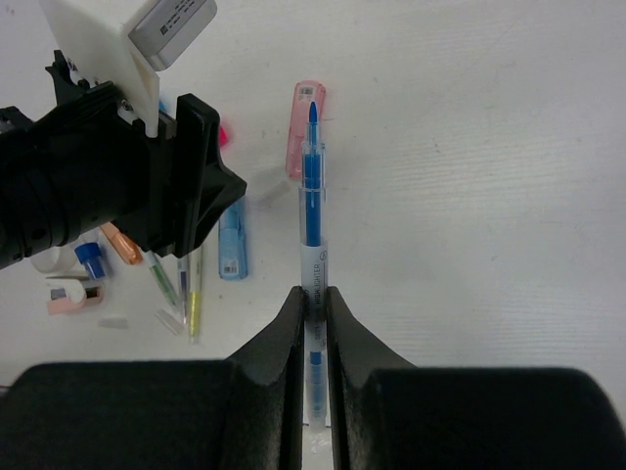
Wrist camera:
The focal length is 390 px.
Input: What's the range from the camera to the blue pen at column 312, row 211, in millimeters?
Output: 127 mm
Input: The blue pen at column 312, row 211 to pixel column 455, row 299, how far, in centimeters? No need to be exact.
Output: 22 cm
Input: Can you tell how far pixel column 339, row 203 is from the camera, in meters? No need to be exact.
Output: 0.34 m
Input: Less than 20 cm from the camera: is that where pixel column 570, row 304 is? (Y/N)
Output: N
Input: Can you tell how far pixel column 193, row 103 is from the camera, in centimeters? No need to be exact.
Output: 18 cm
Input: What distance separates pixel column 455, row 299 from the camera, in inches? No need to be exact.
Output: 12 in
